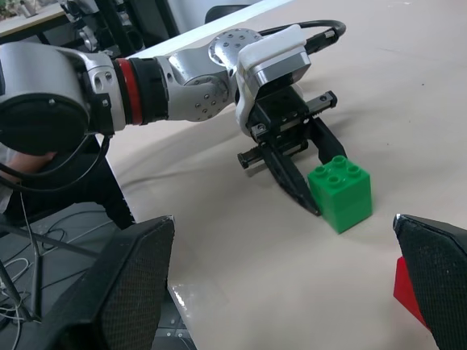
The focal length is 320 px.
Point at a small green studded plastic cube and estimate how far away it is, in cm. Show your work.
Pixel: (339, 185)
Edges: (327, 163), (360, 221)
Apparent span = sqrt((360 - 327)^2 + (221 - 163)^2) = 67 px
Real span ≈ 4.6 cm
Distance from the camera = focal length * real span / apparent span = 320 * 4.6 / 67 = 22.0 cm
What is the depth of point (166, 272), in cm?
9.0
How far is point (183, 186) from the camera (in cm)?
30.8
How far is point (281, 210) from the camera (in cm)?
25.0
